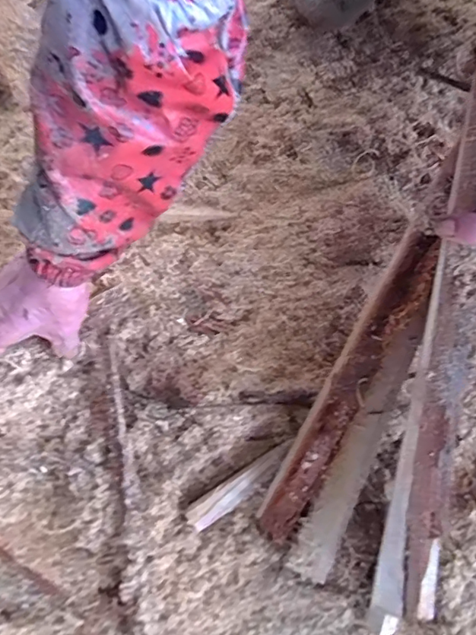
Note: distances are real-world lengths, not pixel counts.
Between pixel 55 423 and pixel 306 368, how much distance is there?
0.242m

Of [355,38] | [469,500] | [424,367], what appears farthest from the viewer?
[355,38]

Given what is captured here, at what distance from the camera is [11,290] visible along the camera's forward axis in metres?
0.431

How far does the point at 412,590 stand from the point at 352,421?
13.6 centimetres

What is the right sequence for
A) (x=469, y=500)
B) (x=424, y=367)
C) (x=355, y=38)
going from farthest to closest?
(x=355, y=38) → (x=469, y=500) → (x=424, y=367)

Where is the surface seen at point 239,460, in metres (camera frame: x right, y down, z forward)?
(0.003, 0.132, 0.492)

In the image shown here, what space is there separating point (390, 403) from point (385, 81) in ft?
1.127

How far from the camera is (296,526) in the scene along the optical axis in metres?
0.465

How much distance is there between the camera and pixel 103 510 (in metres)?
0.473

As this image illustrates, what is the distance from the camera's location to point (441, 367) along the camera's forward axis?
15.91 inches

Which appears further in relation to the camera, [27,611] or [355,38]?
[355,38]

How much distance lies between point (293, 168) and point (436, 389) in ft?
0.880

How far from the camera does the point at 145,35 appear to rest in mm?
264

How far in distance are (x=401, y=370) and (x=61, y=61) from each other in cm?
35.2

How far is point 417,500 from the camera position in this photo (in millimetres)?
414

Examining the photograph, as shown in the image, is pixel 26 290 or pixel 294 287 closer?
pixel 26 290

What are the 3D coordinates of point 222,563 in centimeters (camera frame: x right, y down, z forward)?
(-1.2, 21.5, 47.6)

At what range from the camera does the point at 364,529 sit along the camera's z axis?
458 mm

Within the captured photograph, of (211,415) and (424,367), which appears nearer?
(424,367)

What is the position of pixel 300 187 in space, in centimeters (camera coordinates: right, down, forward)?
(6.7, -13.8, 52.2)

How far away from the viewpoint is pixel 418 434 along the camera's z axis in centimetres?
41.1

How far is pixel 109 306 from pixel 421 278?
29.3 cm

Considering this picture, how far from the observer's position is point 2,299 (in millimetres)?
434
